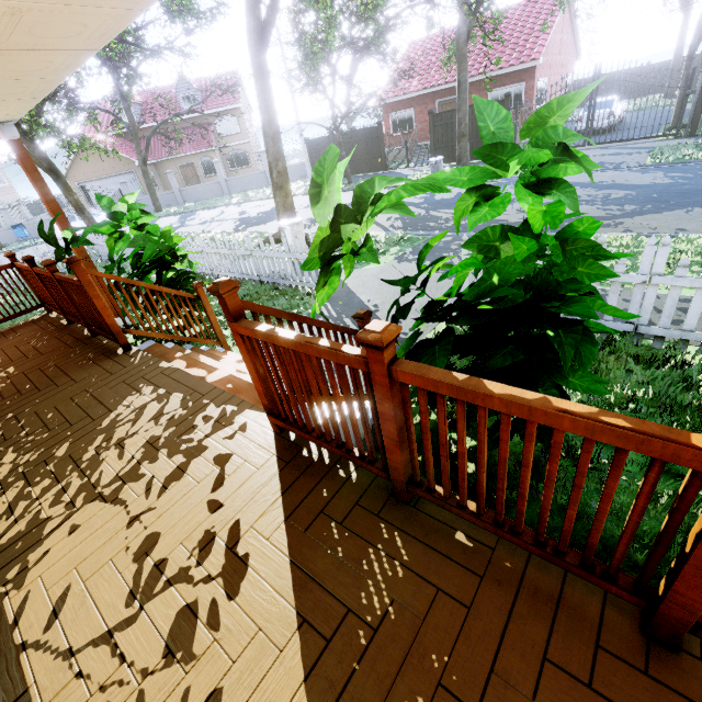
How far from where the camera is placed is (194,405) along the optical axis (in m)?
3.08

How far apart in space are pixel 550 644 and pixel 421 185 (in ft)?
7.04

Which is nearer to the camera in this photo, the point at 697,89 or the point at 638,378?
the point at 638,378

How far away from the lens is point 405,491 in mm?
1862

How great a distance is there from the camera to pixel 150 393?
11.1ft

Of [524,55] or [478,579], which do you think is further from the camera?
[524,55]

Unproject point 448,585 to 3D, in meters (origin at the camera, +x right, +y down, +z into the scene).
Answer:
(0.43, 1.04, 1.56)

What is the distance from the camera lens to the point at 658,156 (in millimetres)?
11758

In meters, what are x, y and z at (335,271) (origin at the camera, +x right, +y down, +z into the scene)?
(-0.12, -0.58, 2.56)

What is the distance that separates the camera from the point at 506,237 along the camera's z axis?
207 cm

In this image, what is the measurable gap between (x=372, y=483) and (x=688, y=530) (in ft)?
6.76

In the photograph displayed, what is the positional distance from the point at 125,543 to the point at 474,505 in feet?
6.47

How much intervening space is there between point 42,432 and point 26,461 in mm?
371

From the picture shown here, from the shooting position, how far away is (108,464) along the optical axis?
2.64 meters

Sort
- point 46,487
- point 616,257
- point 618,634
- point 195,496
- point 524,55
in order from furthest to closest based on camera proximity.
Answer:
point 524,55 > point 46,487 > point 195,496 > point 616,257 > point 618,634

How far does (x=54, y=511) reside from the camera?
2.35m

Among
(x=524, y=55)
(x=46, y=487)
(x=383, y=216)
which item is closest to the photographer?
(x=46, y=487)

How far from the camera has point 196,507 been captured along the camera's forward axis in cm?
216

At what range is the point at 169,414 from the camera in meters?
3.04

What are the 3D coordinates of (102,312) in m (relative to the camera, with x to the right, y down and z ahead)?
(-2.83, -0.44, 4.00)

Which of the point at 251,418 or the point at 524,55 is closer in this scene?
the point at 251,418

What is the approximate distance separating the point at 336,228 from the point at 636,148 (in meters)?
17.0

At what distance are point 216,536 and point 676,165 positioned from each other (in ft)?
50.9
